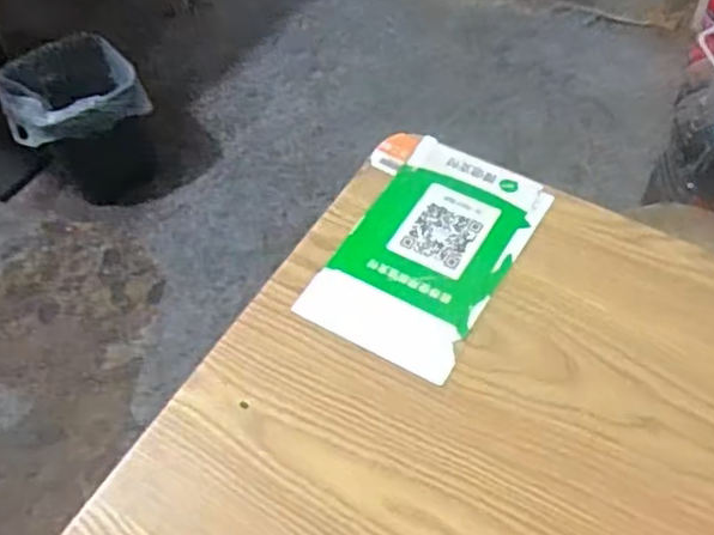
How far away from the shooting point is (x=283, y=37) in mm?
2066

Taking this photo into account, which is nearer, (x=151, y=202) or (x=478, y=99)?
(x=151, y=202)

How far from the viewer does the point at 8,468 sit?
1379 mm

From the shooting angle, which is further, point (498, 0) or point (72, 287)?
point (498, 0)

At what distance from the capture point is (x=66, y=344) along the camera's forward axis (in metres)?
1.536

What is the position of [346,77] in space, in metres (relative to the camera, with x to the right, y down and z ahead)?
(-0.025, -0.494, 1.983)

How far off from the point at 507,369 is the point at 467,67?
1.504 metres

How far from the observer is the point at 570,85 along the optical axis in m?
1.916

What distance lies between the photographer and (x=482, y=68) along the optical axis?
6.506ft

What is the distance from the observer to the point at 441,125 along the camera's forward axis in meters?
1.852

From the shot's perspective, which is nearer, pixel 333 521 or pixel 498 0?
pixel 333 521

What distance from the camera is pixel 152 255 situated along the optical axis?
1639 millimetres

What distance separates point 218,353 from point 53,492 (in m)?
0.857

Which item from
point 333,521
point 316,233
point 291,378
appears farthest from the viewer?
point 316,233

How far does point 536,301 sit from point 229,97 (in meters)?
1.425

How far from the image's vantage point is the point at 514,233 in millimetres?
698

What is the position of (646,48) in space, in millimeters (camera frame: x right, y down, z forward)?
(757, -575, 1930)

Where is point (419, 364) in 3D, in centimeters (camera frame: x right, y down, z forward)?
(5.2, 8.0, 63.0)

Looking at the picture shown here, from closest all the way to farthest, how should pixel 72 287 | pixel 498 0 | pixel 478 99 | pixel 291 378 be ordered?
pixel 291 378 → pixel 72 287 → pixel 478 99 → pixel 498 0

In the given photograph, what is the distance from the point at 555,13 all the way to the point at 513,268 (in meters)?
1.625

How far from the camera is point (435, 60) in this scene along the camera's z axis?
201.6 centimetres

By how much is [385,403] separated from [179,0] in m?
1.888

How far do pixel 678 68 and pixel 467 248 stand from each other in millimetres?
1442
